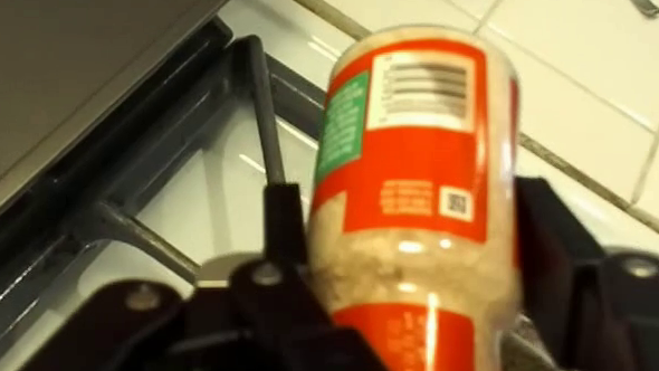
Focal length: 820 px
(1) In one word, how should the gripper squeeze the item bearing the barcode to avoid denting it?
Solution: Gently
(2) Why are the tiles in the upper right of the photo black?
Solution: The tiles are not black; they are white or off-white.
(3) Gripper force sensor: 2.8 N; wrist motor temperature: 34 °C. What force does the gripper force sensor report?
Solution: The gripper force sensor reports 2.8 N.
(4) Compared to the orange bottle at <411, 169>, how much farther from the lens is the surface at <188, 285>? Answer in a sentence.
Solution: That's about 0.162 m.
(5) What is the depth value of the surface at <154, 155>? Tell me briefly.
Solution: Around 0.349 m.
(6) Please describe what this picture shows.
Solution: A clear bottle with a red label and pale contents is positioned between dark gripper fingers, above a white stovetop with black grates and beside a white tiled surface.
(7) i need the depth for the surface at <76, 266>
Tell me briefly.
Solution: Roughly 0.331 m.
